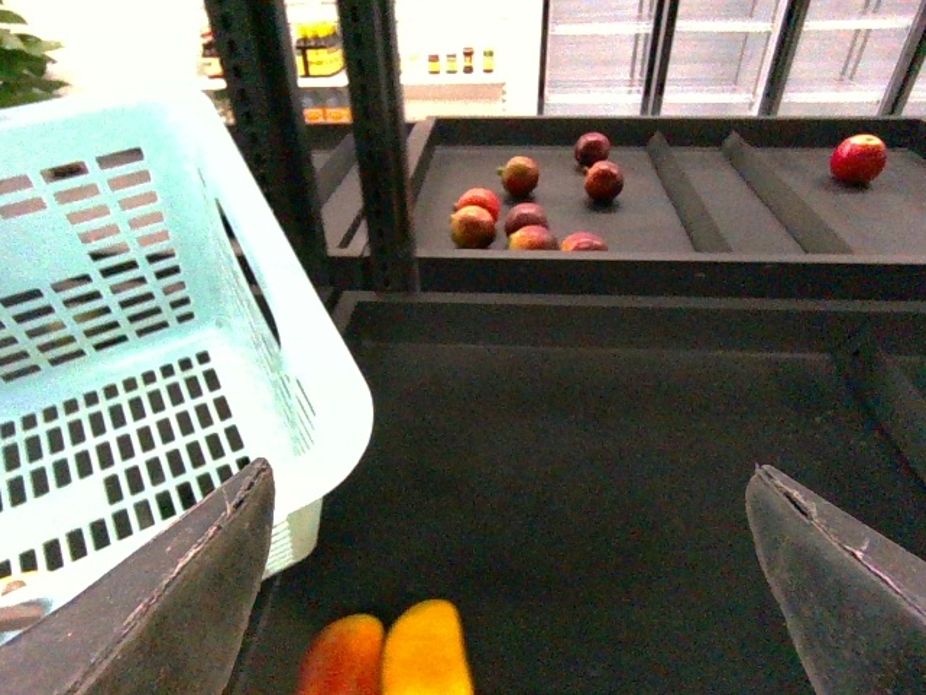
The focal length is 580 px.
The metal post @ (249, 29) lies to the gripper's left.
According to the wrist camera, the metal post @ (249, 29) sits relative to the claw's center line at 6.6 centimeters up.
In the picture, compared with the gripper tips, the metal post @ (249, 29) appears higher.
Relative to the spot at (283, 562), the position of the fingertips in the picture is higher.
